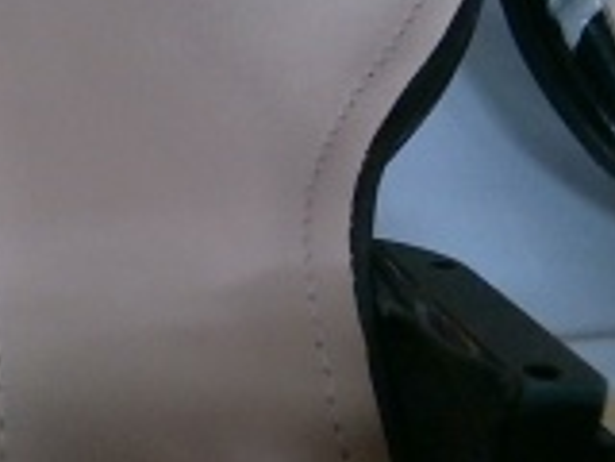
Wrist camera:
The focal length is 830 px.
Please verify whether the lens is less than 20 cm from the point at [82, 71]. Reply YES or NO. YES.
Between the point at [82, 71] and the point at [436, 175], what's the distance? Around 9.1 cm.
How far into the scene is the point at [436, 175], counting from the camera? Around 16.4 cm.
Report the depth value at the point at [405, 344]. Around 9.1 cm.
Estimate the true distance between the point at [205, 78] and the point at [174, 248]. Around 2.1 cm.
